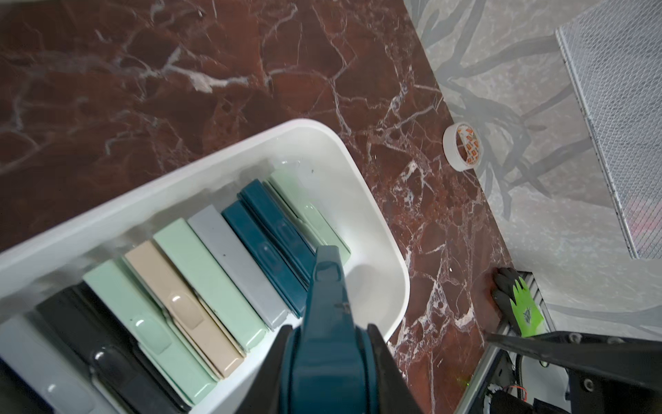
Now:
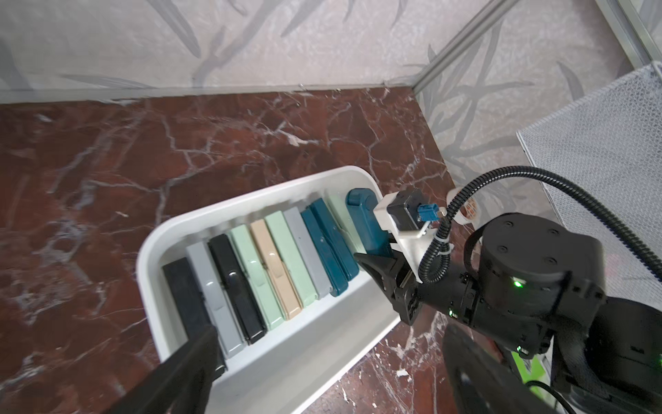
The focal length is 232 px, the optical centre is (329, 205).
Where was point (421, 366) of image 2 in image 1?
[416, 357]
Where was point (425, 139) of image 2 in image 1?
[414, 56]
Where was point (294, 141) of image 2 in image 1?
[202, 83]
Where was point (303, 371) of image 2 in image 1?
out of view
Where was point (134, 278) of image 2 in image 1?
out of view
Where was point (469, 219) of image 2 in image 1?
[470, 164]
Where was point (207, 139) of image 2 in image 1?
[12, 102]
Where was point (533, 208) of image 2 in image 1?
[553, 141]
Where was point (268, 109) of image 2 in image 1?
[140, 28]
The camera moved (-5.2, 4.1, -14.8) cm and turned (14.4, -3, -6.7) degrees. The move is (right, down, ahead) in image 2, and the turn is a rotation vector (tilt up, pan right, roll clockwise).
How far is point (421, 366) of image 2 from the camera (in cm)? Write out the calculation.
In image 1: (416, 357)
Lens distortion: small, but non-square pixels can throw off triangulation
Depth ≈ 44.5 cm
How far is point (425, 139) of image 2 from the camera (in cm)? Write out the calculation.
In image 1: (414, 56)
Lens distortion: small, but non-square pixels can throw off triangulation
Depth ≈ 65.6 cm
